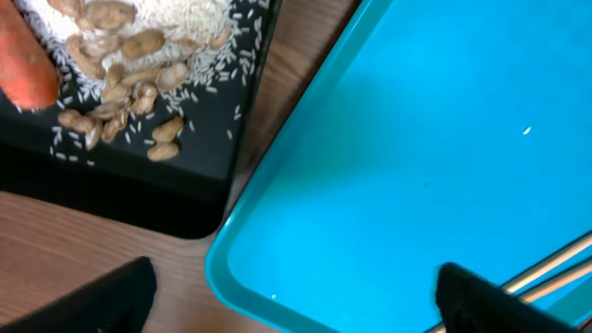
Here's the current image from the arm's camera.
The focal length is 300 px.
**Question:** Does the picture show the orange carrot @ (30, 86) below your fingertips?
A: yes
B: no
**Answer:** B: no

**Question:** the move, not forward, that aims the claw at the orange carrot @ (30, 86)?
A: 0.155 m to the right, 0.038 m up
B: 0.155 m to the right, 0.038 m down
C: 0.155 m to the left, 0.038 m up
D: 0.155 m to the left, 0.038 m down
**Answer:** C: 0.155 m to the left, 0.038 m up

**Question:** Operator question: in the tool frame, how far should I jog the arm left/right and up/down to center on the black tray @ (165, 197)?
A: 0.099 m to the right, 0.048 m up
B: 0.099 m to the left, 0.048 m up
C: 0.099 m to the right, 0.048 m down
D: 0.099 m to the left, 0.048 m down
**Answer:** D: 0.099 m to the left, 0.048 m down

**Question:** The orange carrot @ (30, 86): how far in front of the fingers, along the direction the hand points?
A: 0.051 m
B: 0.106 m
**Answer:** B: 0.106 m

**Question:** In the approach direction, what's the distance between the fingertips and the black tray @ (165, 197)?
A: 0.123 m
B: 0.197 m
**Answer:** A: 0.123 m

